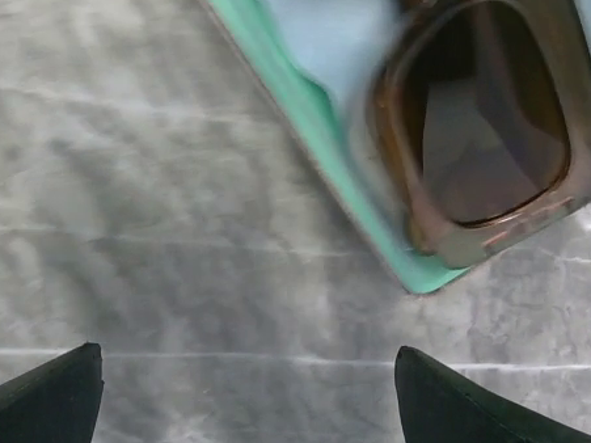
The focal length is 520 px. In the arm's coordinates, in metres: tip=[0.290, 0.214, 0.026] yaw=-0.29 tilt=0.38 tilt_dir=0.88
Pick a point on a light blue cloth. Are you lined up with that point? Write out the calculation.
Light blue cloth: pixel (315, 28)
Where the gripper would land: (241, 326)
Offset right in the picture ≈ 0.020 m
Offset up in the picture ≈ 0.084 m
Picture right, in the arm's axes = (cos(yaw), sin(yaw)) = (cos(-0.29), sin(-0.29)) = (0.958, -0.286)
Picture up, in the arm's axes = (-sin(yaw), cos(yaw)) = (0.286, 0.958)
Move = offset right × picture right + offset up × picture up = 0.020 × (0.958, -0.286) + 0.084 × (0.286, 0.958) = (0.043, 0.075) m
Target = tip + move = (0.290, 0.214) + (0.043, 0.075) = (0.333, 0.289) m
Distance to move = √(0.043² + 0.075²) = 0.086 m
Lined up (within 0.02 m)? 0.086 ≥ 0.02, so no
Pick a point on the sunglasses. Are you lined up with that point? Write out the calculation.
Sunglasses: pixel (485, 112)
Where the gripper would land: (241, 326)
Offset right in the picture ≈ 0.051 m
Offset up in the picture ≈ 0.070 m
Picture right, in the arm's axes = (cos(yaw), sin(yaw)) = (cos(-0.29), sin(-0.29)) = (0.958, -0.286)
Picture up, in the arm's axes = (-sin(yaw), cos(yaw)) = (0.286, 0.958)
Move = offset right × picture right + offset up × picture up = 0.051 × (0.958, -0.286) + 0.070 × (0.286, 0.958) = (0.069, 0.052) m
Target = tip + move = (0.290, 0.214) + (0.069, 0.052) = (0.359, 0.266) m
Distance to move = √(0.069² + 0.052²) = 0.086 m
Lined up (within 0.02 m)? 0.086 ≥ 0.02, so no
